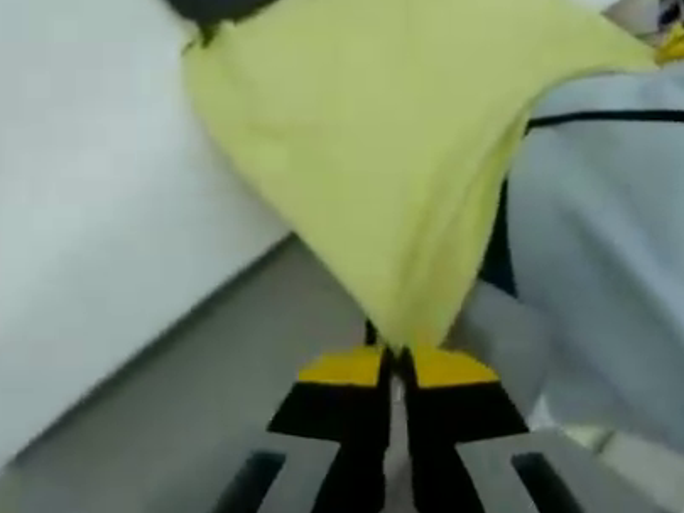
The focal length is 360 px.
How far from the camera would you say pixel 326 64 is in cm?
19.9

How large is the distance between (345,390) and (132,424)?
0.218 meters

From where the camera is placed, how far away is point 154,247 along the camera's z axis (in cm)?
21.0

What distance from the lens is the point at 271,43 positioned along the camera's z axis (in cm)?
19.7

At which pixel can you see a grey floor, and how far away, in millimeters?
[161, 390], 217 millimeters

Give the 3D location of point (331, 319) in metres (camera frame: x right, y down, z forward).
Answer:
(-0.008, 0.043, 0.244)

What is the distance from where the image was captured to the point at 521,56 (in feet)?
0.703

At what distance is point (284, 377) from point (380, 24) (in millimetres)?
253

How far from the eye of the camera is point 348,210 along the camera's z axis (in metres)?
0.173

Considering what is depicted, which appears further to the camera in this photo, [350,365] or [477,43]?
[477,43]

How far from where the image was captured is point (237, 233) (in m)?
0.224

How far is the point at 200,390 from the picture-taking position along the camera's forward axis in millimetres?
224

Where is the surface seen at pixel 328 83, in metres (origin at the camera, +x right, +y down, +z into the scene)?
(-0.010, -0.102, 0.196)

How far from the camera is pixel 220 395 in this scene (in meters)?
0.228

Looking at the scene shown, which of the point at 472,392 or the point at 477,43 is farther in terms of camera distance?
the point at 477,43

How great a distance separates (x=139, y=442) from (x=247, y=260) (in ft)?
0.566

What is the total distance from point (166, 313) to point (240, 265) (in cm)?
6.1

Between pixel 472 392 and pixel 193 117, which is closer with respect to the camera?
pixel 472 392

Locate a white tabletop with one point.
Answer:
(26, 188)
